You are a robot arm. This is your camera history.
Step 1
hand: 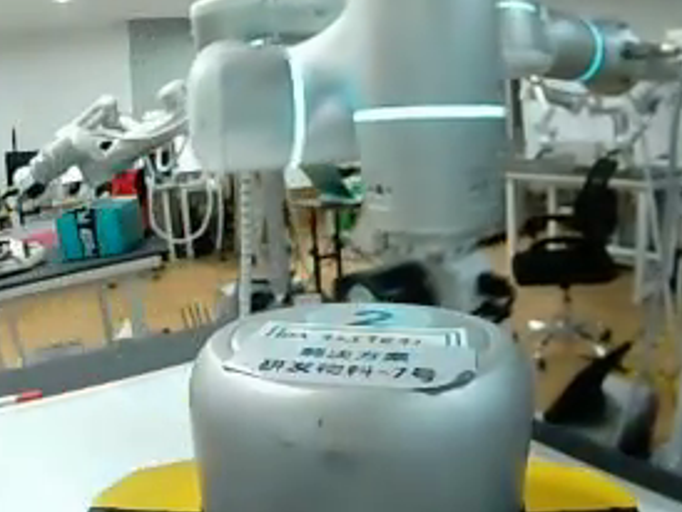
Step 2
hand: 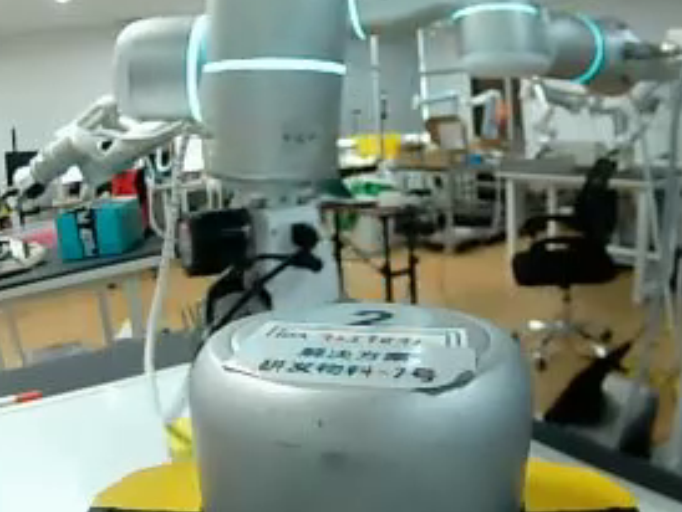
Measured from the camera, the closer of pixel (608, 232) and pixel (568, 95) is pixel (608, 232).
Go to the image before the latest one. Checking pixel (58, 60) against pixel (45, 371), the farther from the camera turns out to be pixel (58, 60).
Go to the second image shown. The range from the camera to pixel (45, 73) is 428.5 centimetres.
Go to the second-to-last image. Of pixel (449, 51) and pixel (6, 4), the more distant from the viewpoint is pixel (6, 4).
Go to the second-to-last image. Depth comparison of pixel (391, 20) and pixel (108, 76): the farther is pixel (108, 76).
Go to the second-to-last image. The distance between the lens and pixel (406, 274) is 33.0 centimetres.
